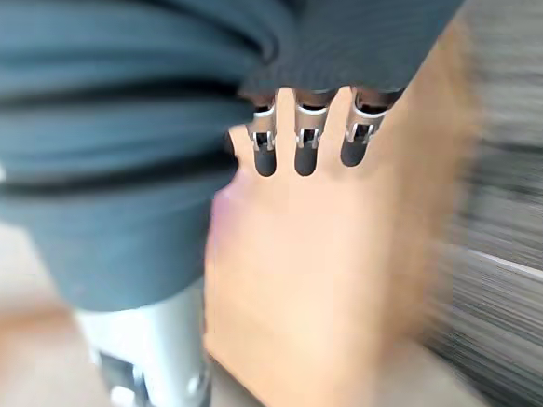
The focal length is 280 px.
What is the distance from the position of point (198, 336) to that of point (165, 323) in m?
0.018

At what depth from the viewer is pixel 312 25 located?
0.062 m

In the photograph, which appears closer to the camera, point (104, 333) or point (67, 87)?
point (67, 87)

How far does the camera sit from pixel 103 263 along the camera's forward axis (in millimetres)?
66

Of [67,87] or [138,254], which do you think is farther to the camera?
[138,254]

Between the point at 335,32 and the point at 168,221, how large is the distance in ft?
0.192

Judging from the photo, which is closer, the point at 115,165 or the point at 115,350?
the point at 115,165

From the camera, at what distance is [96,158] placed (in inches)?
2.15

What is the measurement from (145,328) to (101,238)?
3.3 cm

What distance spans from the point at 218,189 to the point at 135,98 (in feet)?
0.087

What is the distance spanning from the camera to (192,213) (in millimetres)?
71

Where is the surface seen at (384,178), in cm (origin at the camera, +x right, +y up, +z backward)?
(11.2, 2.5, -28.1)

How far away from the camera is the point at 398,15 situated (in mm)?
64

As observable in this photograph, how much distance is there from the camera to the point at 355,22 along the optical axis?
0.206 feet

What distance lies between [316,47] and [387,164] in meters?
0.233

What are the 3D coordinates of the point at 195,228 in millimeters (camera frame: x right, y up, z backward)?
(-21, -7, -76)

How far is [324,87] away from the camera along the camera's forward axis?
0.087m

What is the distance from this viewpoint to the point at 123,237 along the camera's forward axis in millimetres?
63

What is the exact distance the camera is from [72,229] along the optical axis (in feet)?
0.194

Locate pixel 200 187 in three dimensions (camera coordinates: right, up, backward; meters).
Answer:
(-0.016, 0.004, -0.064)

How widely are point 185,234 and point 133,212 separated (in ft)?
0.055
